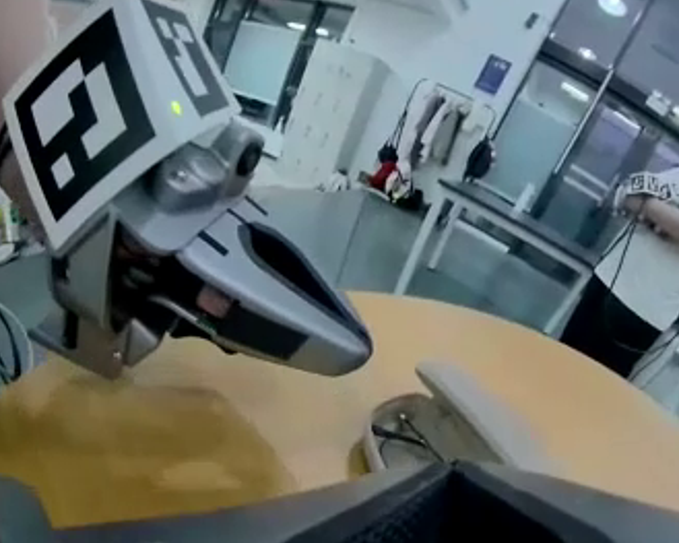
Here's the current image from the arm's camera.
How far from the camera would you say point column 556, row 147 is? A rough figure will do.

295cm

Find the depth of point column 292, row 347. A rough figure will do.

14cm

What's the depth to point column 399, row 182? A rough figure will do.

353cm

26cm — is point column 653, row 186 closer than that to the camera? Write 1 for yes and 0 for no.

0

